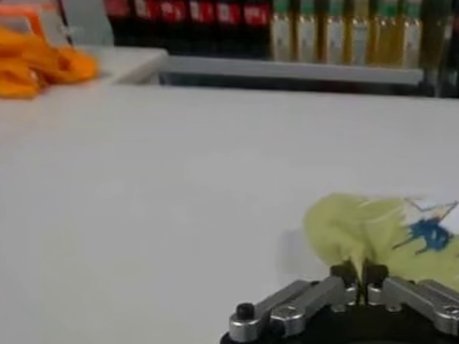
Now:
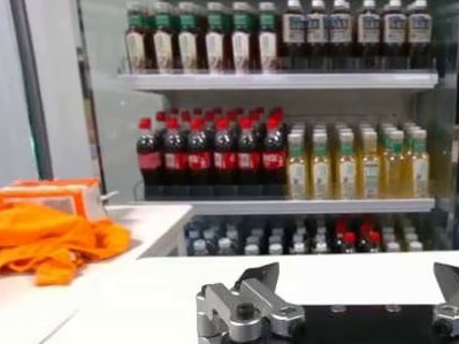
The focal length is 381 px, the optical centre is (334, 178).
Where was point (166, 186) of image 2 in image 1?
[137, 38]
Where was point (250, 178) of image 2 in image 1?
[230, 35]
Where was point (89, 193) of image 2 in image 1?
[46, 18]
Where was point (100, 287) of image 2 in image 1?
[68, 103]
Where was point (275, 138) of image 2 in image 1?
out of view
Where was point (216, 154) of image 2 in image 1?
[192, 4]
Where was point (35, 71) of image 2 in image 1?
out of view
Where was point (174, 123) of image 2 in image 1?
out of view
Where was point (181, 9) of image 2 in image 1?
out of view
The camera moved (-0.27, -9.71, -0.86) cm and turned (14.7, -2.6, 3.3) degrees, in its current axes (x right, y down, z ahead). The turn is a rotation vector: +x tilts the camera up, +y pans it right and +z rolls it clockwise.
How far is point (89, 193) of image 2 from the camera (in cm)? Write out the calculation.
Match in image 1: (46, 18)
Lens distortion: too large to triangulate
Depth ≈ 69.5 cm
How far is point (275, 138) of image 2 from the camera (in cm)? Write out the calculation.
Match in image 1: out of view, so can't triangulate
Depth ≈ 107.2 cm
